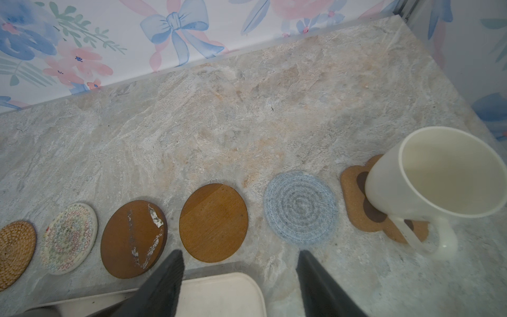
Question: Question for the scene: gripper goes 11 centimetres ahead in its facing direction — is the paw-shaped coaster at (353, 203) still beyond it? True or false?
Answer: true

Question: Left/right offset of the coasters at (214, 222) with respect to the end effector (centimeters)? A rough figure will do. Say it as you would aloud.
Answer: left by four centimetres

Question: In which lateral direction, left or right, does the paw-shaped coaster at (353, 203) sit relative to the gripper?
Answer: right

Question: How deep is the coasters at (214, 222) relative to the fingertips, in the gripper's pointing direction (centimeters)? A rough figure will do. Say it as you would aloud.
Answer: fourteen centimetres

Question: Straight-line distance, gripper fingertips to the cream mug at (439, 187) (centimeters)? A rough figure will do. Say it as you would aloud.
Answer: twenty-seven centimetres

